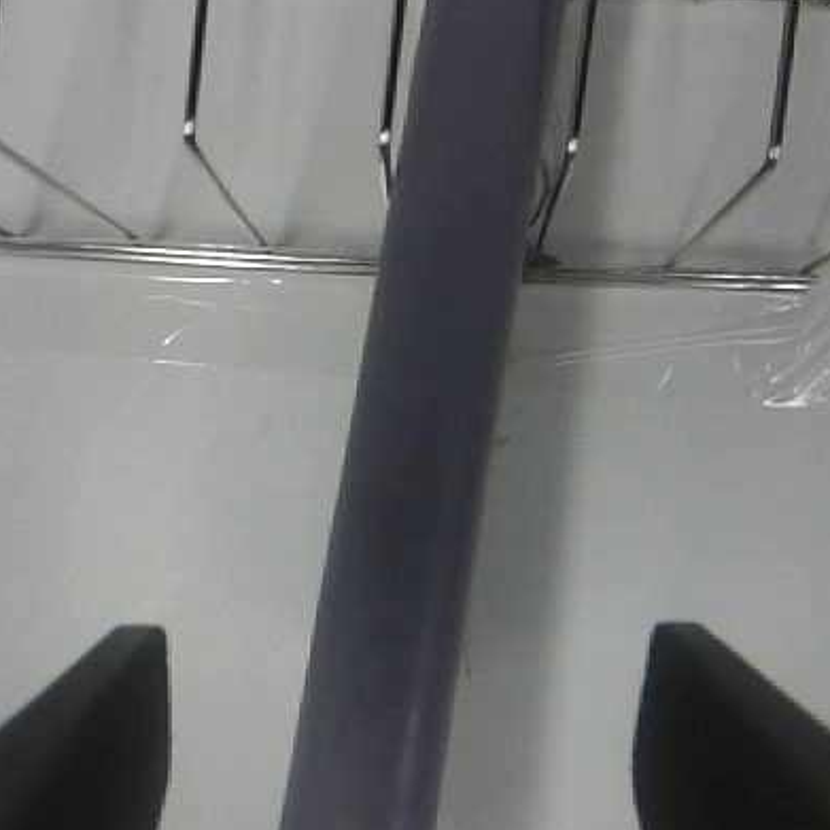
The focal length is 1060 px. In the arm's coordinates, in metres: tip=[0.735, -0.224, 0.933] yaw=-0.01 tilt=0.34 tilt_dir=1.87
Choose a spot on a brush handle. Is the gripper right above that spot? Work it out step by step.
Brush handle: pixel (415, 489)
Spot straight below the gripper: (441, 573)
Error right in the image ≈ -0.005 m
Error up in the image ≈ 0.017 m
Image right, in the arm's axes = (cos(yaw), sin(yaw)) = (cos(-0.01), sin(-0.01)) = (1.000, -0.010)
Image up, in the arm's axes = (-sin(yaw), cos(yaw)) = (0.010, 1.000)
Move = error right * image right + error up * image up = -0.005 * (1.000, -0.010) + 0.017 * (0.010, 1.000) = (-0.005, 0.017) m
Target = tip + move = (0.735, -0.224) + (-0.005, 0.017) = (0.730, -0.207) m
Length of the move = sqrt((-0.005)^2 + 0.017^2) = 0.018 m
Lined up (within 0.02 m)? 0.018 < 0.02, so yes
